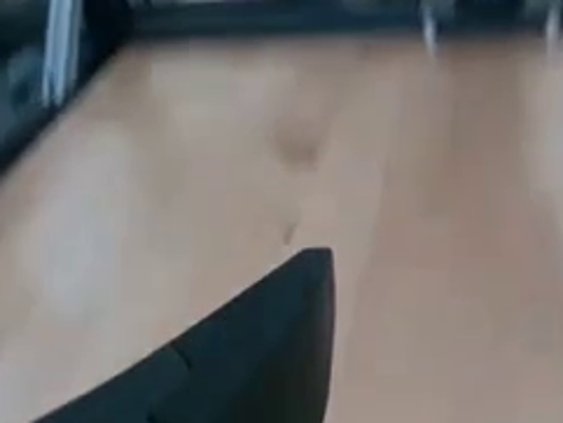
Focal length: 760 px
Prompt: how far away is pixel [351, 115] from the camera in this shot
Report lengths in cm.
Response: 57.0 centimetres.

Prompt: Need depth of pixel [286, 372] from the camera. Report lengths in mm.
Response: 80 millimetres.

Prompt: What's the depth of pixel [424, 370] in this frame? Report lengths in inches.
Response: 14.2 inches.

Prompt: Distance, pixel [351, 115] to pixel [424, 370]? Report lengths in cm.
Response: 25.6 centimetres.

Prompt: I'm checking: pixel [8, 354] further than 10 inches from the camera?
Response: Yes.

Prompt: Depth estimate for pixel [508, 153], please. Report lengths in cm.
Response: 49.4 centimetres.

